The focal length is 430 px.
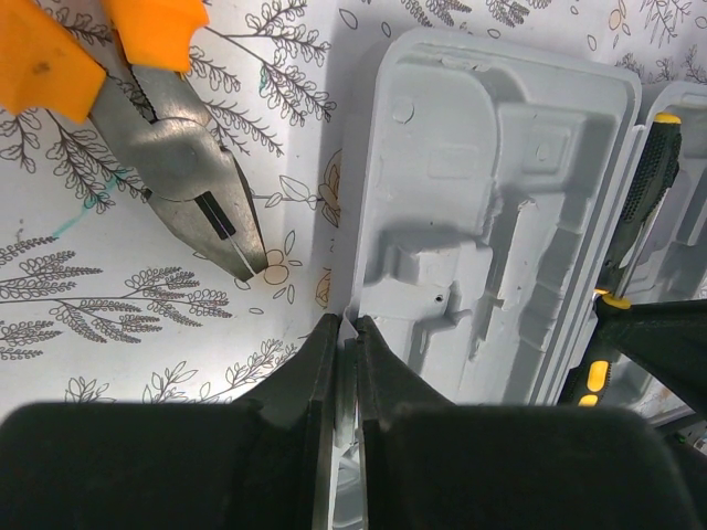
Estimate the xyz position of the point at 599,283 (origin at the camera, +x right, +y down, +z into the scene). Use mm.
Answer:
(127, 6, 222)

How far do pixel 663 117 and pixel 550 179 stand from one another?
56mm

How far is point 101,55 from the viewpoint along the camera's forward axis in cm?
10.1

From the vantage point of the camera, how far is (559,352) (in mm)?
210

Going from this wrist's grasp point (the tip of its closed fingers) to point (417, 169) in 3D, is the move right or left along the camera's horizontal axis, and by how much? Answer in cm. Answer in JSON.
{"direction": "right", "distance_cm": 2.5}

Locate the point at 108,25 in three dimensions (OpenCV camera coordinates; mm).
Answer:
(-58, -57, 99)

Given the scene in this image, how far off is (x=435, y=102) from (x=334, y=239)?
58 mm

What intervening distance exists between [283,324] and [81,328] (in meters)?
0.063

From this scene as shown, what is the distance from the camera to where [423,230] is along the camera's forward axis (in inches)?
6.40

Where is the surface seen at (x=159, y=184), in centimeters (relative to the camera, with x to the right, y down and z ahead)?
(-4.7, -2.1, 10.3)

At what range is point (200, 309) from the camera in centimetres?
13.9

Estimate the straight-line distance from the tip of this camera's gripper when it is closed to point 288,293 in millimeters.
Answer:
23

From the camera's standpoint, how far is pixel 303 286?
0.507 ft

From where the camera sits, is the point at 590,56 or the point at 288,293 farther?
the point at 590,56

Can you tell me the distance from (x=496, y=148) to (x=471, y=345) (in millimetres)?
88

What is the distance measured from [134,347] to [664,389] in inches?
16.76

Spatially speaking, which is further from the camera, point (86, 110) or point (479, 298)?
point (479, 298)

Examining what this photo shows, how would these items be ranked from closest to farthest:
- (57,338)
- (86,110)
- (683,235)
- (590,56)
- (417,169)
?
(86,110)
(57,338)
(417,169)
(590,56)
(683,235)

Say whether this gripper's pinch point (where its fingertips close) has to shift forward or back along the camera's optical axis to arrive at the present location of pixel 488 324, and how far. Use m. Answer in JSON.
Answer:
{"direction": "forward", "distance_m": 0.046}

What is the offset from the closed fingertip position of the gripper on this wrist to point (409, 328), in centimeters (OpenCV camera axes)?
(2.5, 0.5, 2.5)

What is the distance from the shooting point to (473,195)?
0.168 meters

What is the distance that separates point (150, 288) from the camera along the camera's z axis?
129mm

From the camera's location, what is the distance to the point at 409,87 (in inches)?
5.42

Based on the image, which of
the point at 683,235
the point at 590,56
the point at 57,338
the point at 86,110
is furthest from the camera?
the point at 683,235

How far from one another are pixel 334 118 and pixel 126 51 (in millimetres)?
62

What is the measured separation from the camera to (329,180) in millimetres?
143
